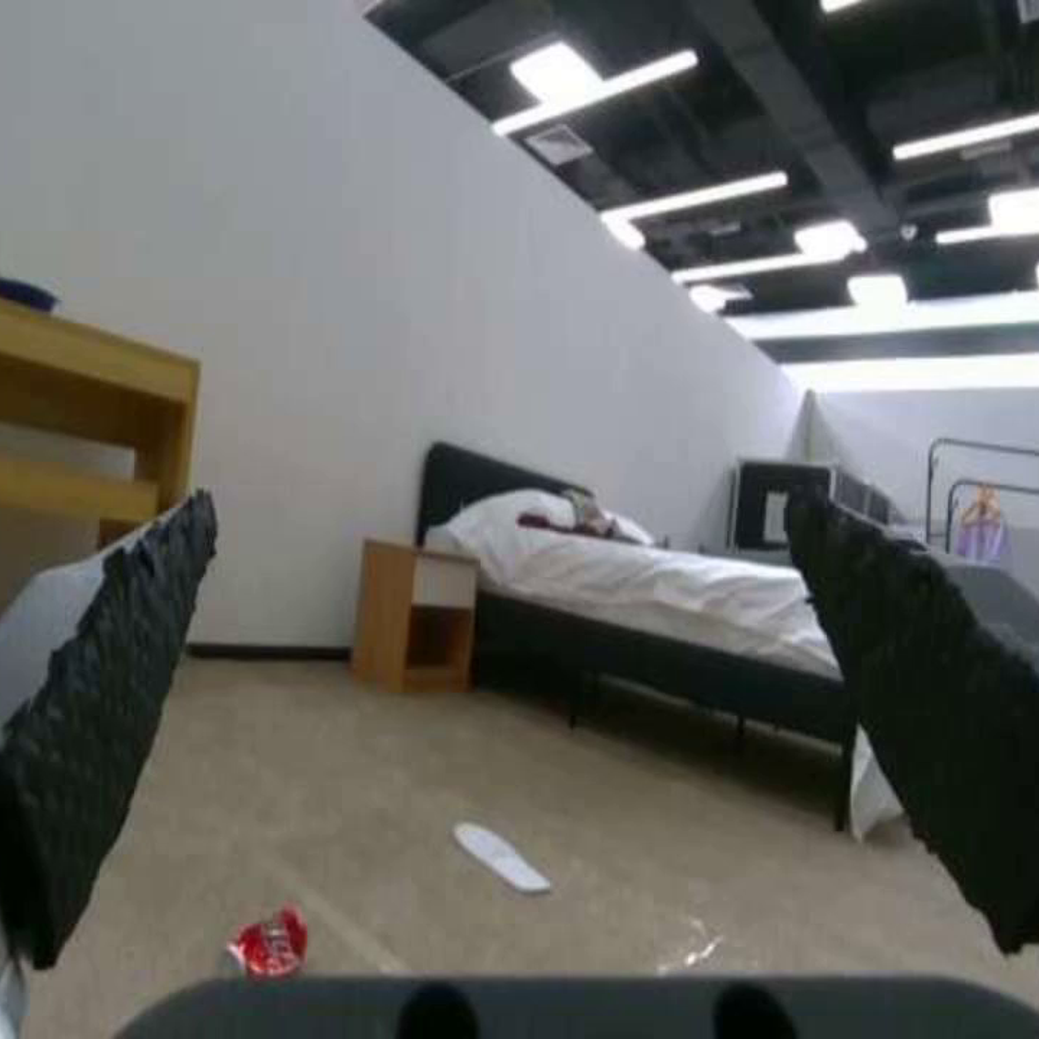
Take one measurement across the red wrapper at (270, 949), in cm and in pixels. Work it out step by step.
Real span ≈ 10.0 cm
Edge pixels: (239, 966), (307, 930)
Apparent span = √((307 − 239)² + (966 − 930)²) = 77 px
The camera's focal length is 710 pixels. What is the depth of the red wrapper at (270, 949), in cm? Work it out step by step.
Depth = focal length × real span / apparent span = 710 × 10.0 / 77 = 92.2 cm
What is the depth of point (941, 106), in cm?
547.4
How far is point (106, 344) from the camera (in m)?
1.920
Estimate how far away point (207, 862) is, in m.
1.198
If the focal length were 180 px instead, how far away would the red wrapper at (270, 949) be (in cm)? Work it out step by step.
Depth = focal length × real span / apparent span = 180 × 10.0 / 77 = 23.4 cm
